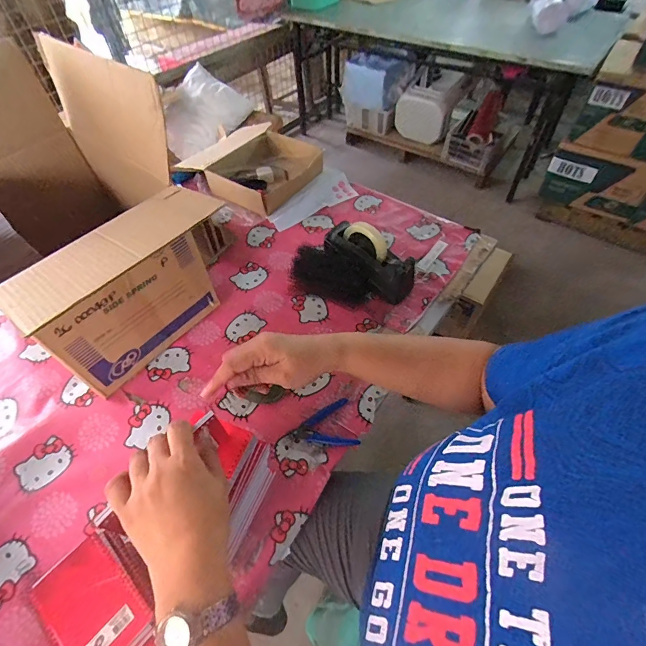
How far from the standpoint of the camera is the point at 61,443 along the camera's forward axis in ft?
2.061

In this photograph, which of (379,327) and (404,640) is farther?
(379,327)

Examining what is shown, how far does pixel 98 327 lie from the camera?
590mm

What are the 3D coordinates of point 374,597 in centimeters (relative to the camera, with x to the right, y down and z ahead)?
(4.0, 21.5, 29.0)

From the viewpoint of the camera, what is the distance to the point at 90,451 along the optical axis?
0.623 meters

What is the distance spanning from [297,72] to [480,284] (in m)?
1.967

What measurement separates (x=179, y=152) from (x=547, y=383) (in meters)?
1.888

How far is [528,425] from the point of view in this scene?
0.272m

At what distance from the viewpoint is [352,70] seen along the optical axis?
1962 millimetres

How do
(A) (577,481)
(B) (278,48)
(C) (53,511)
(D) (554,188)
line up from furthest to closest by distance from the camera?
(B) (278,48) > (D) (554,188) > (C) (53,511) > (A) (577,481)

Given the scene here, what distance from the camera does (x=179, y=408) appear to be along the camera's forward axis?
2.166 ft

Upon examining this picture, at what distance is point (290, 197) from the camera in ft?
3.296

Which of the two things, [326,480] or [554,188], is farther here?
[554,188]

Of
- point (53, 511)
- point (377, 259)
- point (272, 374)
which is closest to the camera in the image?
point (272, 374)

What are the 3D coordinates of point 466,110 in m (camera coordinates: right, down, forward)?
(0.906, -1.337, 2.339)

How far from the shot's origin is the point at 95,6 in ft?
4.941

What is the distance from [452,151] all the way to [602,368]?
7.078ft

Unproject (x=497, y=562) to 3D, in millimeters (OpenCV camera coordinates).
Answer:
(110, 151, 234)

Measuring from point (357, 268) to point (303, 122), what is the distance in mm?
2244

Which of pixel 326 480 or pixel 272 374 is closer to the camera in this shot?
pixel 272 374

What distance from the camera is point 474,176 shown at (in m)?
2.145

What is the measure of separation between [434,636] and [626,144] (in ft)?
6.822

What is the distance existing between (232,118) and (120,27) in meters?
0.580
